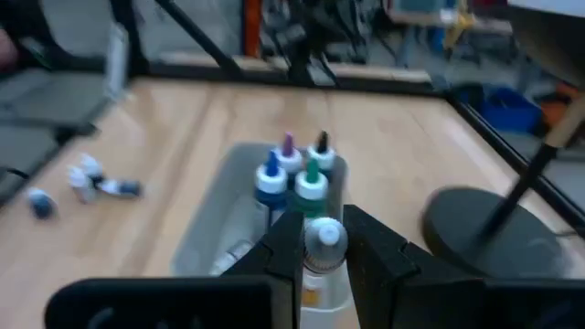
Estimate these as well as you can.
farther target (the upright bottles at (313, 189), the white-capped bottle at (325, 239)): upright bottles
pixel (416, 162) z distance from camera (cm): 49
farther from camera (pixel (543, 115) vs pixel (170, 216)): pixel (543, 115)
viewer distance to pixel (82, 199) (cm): 36
